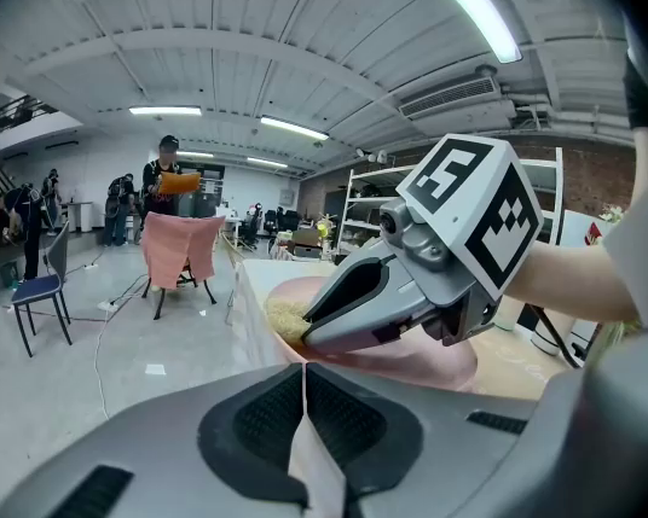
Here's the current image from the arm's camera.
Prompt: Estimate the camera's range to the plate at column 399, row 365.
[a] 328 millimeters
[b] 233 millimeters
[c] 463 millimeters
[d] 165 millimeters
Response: [d] 165 millimeters

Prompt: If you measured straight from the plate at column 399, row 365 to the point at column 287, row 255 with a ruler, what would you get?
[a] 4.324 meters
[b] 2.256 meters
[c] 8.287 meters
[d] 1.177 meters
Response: [d] 1.177 meters

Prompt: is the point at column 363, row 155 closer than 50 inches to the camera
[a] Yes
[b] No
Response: [b] No

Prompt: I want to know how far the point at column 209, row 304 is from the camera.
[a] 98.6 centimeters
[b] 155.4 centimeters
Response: [b] 155.4 centimeters

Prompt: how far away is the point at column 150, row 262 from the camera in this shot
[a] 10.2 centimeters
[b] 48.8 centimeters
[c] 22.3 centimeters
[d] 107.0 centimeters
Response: [d] 107.0 centimeters

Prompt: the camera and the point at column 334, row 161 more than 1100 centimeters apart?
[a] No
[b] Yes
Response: [a] No

